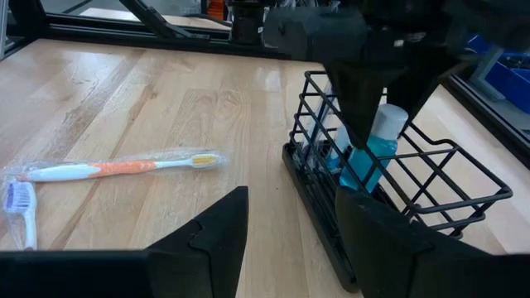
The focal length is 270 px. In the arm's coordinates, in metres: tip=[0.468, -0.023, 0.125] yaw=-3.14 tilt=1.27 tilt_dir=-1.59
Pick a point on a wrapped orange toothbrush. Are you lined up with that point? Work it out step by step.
Wrapped orange toothbrush: pixel (116, 168)
Spot straight below the gripper: below the image
Offset right in the image ≈ -0.148 m
Offset up in the image ≈ 0.115 m
Image right, in the arm's axes = (cos(yaw), sin(yaw)) = (cos(-3.14), sin(-3.14)) = (-1.000, -0.002)
Image up, in the arm's axes = (-sin(yaw), cos(yaw)) = (0.002, -1.000)
Move = offset right × image right + offset up × image up = -0.148 × (-1.000, -0.002) + 0.115 × (0.002, -1.000) = (0.148, -0.115) m
Goal = tip + move = (0.468, -0.023) + (0.148, -0.115) = (0.616, -0.138) m
Distance to move = √(0.148² + (-0.115)²) = 0.187 m
Lined up (within 0.02 m)? 0.187 ≥ 0.02, so no
